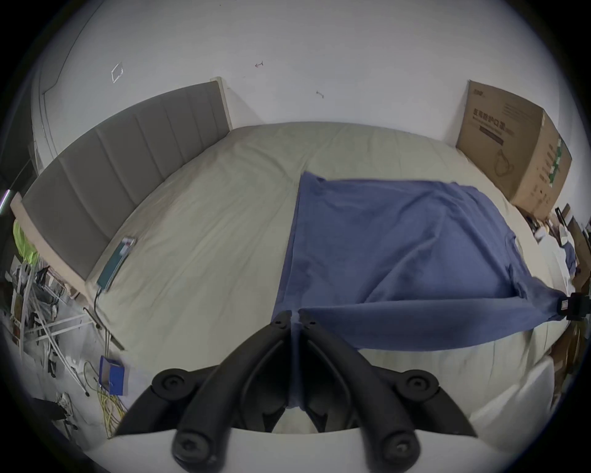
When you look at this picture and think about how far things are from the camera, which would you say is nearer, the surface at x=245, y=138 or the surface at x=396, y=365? The surface at x=396, y=365
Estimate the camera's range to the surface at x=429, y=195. 0.332 metres
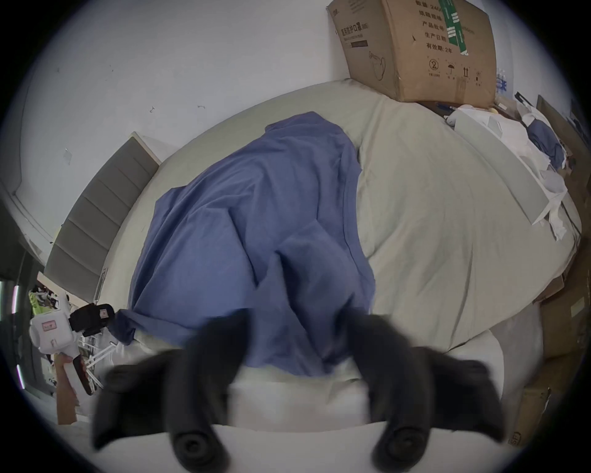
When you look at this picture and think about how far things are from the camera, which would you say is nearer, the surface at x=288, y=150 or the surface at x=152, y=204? The surface at x=288, y=150
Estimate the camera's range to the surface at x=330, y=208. 0.235 metres
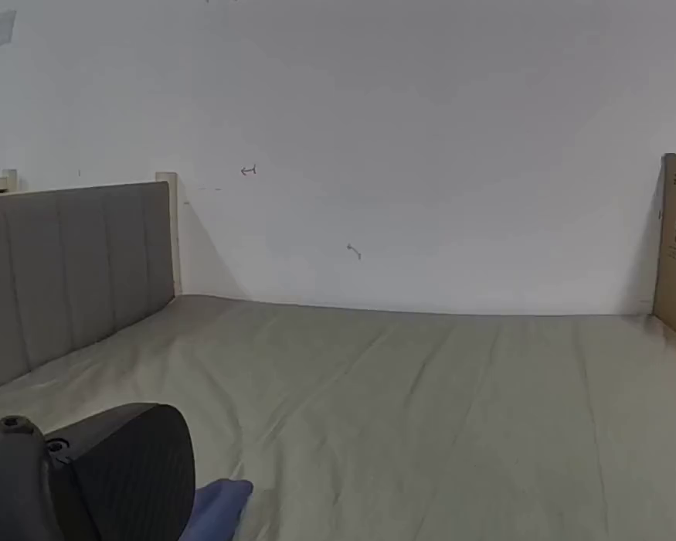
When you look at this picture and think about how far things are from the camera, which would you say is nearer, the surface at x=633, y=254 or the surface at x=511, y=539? The surface at x=511, y=539
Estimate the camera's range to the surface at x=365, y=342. 1.055 metres
